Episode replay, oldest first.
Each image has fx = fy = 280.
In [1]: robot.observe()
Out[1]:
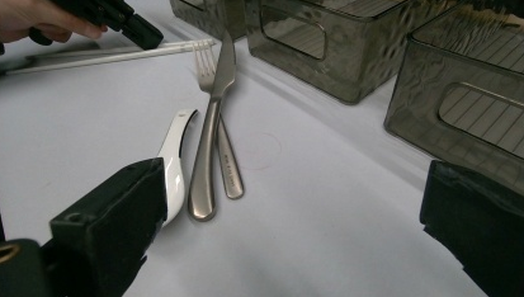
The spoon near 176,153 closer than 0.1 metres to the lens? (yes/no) no
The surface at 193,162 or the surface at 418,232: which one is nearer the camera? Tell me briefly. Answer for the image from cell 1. Going with the surface at 418,232.
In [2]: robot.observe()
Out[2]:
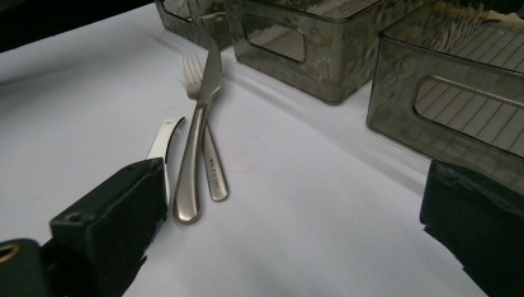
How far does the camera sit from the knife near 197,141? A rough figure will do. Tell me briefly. Its depth is about 0.22 metres.
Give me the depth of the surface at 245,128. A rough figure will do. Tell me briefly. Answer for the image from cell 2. Approximately 0.24 metres.
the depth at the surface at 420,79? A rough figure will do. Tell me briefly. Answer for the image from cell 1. Around 0.18 metres.
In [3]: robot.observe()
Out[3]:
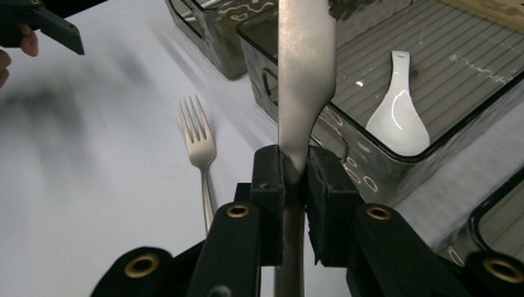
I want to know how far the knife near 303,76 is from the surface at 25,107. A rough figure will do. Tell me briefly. Looks like 0.36 metres.
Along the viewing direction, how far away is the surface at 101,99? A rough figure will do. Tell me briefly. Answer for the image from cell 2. The surface at 101,99 sits about 0.31 metres away.
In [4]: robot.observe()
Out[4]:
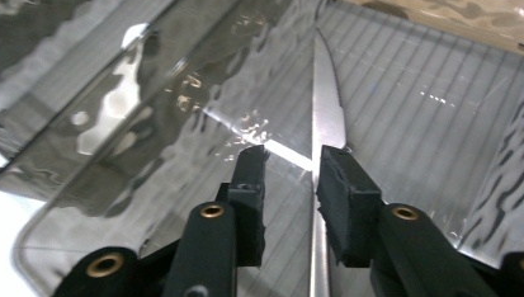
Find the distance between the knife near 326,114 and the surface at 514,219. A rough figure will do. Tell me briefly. About 0.11 metres apart.
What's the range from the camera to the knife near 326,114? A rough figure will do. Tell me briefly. I'd say 0.18 metres.
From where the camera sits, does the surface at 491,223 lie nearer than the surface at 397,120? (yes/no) yes
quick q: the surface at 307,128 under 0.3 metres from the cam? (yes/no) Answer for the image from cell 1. yes
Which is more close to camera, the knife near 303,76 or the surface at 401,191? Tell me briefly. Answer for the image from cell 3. Should be the knife near 303,76.
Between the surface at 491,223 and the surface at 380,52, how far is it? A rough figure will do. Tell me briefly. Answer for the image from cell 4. Straight line: 0.13 metres.
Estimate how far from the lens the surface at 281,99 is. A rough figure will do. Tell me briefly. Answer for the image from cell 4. It's 0.20 metres away.
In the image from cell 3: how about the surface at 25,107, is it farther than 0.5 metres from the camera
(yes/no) no
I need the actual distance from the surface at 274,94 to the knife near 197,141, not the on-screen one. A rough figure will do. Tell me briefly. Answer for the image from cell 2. ~0.09 metres
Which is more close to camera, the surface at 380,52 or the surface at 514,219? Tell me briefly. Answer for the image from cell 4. The surface at 514,219 is the nearer one.
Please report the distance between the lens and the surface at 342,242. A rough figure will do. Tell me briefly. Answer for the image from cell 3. Roughly 0.07 metres.
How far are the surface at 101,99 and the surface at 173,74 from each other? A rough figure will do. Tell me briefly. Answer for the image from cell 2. Best guess: 0.08 metres.
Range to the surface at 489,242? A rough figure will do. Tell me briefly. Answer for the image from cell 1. Looks like 0.07 metres.
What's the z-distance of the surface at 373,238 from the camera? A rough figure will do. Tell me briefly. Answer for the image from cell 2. It's roughly 0.16 metres from the lens.
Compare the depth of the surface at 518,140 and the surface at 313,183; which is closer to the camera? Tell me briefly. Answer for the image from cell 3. The surface at 313,183 is closest.
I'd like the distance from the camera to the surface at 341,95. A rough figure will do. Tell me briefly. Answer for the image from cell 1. 0.24 metres.
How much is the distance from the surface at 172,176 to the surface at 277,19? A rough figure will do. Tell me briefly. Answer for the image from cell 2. I get 0.16 metres.
